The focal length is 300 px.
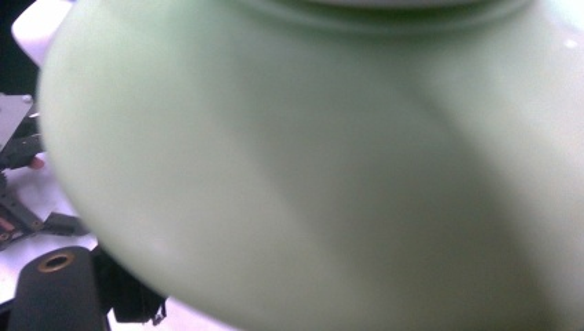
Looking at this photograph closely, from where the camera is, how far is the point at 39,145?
29.3 centimetres

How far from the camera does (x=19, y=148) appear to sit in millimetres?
277

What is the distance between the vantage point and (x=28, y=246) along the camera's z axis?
0.951 ft

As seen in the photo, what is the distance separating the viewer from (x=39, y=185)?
0.302 m

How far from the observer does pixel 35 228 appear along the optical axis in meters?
0.253

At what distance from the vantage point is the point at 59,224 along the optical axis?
0.873 ft

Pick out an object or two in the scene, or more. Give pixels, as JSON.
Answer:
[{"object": "green wall", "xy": [310, 171]}]

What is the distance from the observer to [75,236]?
0.286m

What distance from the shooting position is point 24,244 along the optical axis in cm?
29.0
